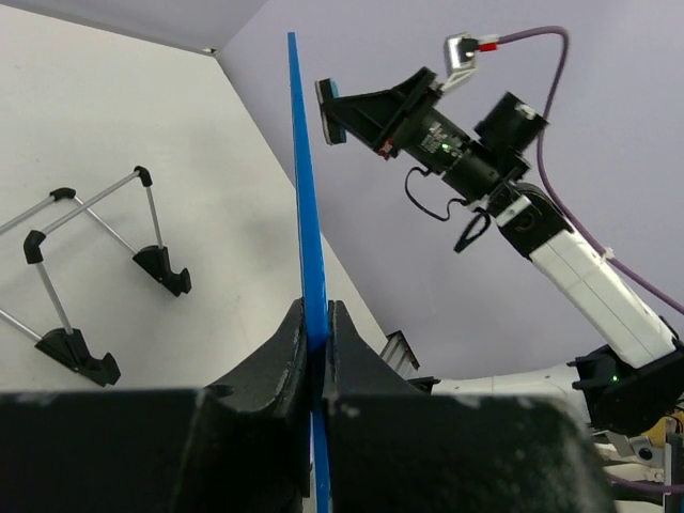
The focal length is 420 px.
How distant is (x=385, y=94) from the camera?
0.46 metres

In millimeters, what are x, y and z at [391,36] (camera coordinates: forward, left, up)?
(786, -98, 422)

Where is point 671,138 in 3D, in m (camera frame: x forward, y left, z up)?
(0.667, -0.533, 0.197)

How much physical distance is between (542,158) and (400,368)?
49.0 centimetres

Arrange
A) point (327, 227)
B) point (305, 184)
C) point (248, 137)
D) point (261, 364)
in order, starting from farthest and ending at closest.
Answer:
point (327, 227), point (248, 137), point (305, 184), point (261, 364)

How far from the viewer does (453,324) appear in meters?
0.89

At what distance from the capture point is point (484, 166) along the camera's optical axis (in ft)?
1.49

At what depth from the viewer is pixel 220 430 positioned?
4.1cm

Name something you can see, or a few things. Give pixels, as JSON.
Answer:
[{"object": "black-footed wire stand", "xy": [66, 350]}]

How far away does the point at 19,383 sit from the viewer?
0.35m

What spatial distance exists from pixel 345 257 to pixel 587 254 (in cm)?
55.7

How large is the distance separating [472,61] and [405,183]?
15.20 inches

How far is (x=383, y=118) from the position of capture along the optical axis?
1.540 ft

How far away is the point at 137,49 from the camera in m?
0.68

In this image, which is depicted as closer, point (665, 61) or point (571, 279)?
point (571, 279)

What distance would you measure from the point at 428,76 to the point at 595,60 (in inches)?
16.69

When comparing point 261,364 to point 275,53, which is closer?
point 261,364

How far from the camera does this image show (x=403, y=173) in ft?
2.77
